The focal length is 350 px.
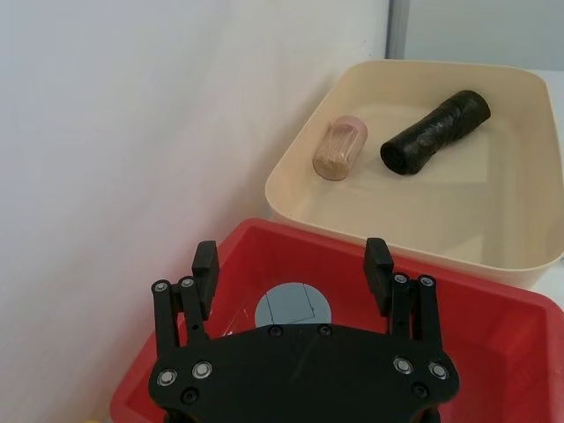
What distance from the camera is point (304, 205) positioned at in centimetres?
42.2

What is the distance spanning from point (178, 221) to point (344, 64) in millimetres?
410

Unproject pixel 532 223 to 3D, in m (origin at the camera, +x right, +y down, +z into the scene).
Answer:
(0.245, 0.011, 0.334)

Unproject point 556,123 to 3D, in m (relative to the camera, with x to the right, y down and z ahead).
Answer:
(0.281, -0.090, 0.350)

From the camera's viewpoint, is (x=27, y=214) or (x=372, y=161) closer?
(x=27, y=214)

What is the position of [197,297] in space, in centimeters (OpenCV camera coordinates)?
(-3.6, 3.7, 15.0)

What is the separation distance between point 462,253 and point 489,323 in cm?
11.0

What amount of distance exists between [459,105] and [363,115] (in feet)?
0.475

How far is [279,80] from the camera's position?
0.392 m

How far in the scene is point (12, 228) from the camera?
0.547ft

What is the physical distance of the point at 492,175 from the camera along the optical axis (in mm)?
428

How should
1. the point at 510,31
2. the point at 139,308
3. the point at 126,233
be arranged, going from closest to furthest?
the point at 126,233 → the point at 139,308 → the point at 510,31

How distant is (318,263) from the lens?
30.0cm

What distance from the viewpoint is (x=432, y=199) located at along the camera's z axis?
411mm

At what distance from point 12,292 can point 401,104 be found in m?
0.551

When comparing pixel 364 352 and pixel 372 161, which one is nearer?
pixel 364 352

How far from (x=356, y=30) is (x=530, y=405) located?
0.554m

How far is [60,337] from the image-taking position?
0.663 feet

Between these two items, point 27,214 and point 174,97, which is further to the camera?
point 174,97

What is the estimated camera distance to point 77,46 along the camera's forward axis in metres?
0.178

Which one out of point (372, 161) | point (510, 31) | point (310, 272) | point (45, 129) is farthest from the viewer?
point (510, 31)

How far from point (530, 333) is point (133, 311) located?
276 millimetres

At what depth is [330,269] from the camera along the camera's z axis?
0.297 metres
